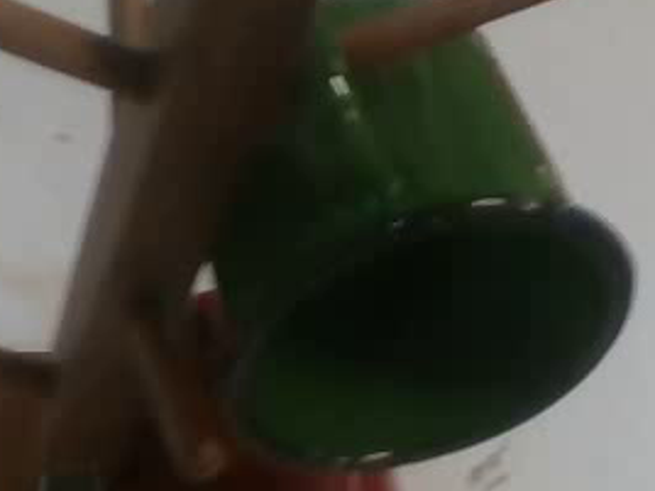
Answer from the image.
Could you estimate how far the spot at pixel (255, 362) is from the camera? 12 inches or so.
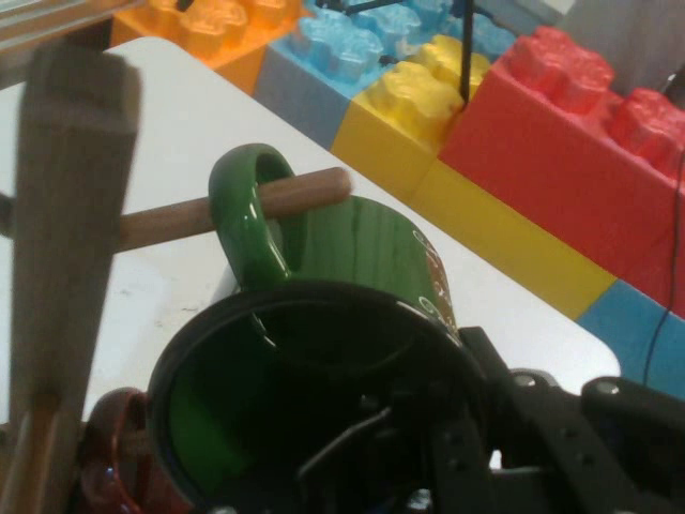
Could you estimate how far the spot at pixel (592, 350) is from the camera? 25 inches or so.
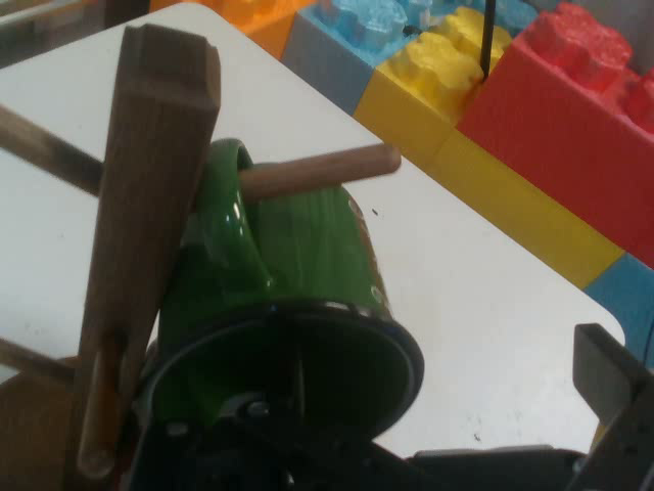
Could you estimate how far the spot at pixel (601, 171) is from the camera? 33 inches or so.
